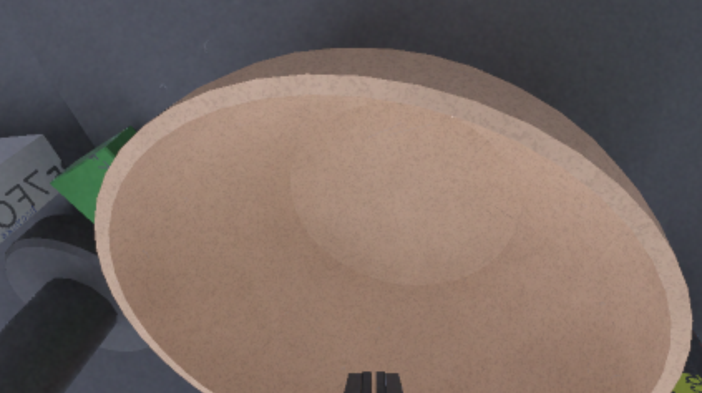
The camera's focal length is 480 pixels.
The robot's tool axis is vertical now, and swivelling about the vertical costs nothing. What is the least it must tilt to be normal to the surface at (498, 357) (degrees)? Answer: 57 degrees
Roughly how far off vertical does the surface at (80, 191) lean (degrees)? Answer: 90 degrees
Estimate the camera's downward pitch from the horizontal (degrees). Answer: 49 degrees
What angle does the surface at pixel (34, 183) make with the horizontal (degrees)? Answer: 90 degrees
